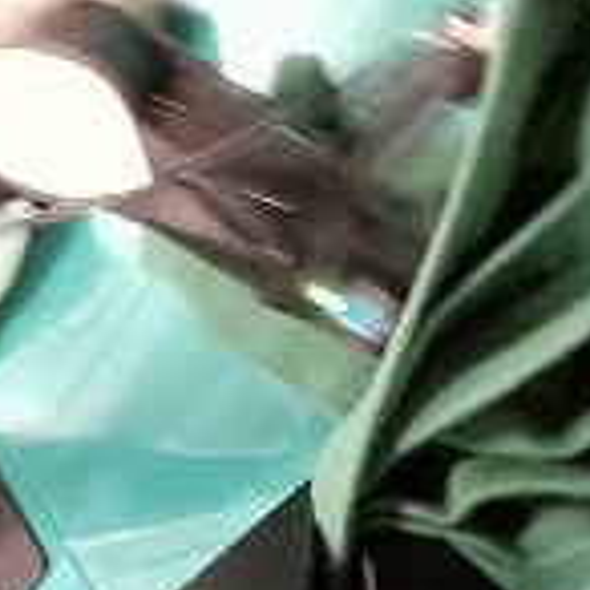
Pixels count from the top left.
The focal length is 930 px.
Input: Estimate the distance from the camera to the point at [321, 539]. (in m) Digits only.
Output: 0.140
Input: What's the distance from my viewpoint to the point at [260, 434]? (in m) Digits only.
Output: 0.576
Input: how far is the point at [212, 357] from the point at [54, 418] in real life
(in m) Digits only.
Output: 0.159
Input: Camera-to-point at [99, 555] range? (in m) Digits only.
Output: 0.638
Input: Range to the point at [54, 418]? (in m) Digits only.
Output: 0.693
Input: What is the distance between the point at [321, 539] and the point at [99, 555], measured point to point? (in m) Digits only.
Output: 0.538
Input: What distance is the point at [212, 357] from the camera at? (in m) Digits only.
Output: 0.611
